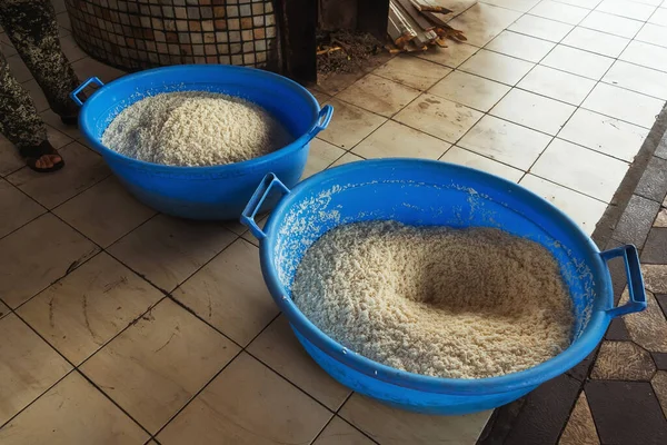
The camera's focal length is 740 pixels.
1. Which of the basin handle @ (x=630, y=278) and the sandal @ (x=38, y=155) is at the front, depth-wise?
The basin handle
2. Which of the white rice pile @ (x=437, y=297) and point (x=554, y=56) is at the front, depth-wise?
The white rice pile @ (x=437, y=297)
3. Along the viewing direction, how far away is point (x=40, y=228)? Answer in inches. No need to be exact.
70 in
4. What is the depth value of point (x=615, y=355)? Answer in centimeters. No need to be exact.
154 cm
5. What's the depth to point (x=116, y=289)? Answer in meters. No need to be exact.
1.63 m
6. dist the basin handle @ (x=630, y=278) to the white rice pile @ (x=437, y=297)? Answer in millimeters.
388 mm
